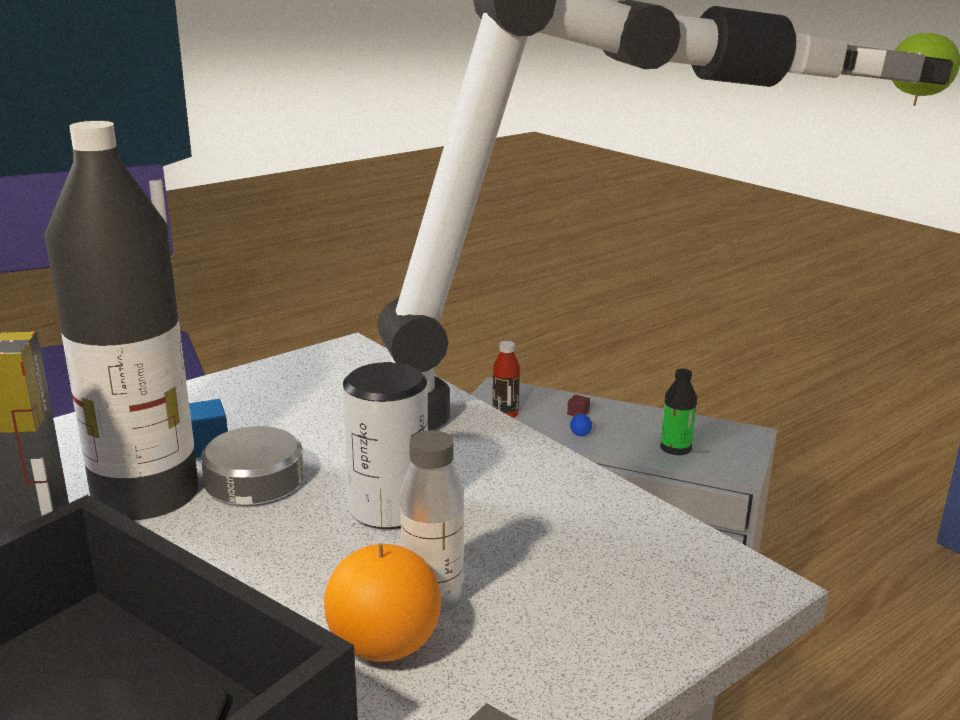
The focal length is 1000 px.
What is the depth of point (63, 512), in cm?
68.7
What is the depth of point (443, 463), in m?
0.67
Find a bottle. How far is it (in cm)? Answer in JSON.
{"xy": [121, 333], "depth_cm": 74.8}
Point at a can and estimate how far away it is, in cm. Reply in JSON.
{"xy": [381, 437], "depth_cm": 76.6}
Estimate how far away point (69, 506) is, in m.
0.69
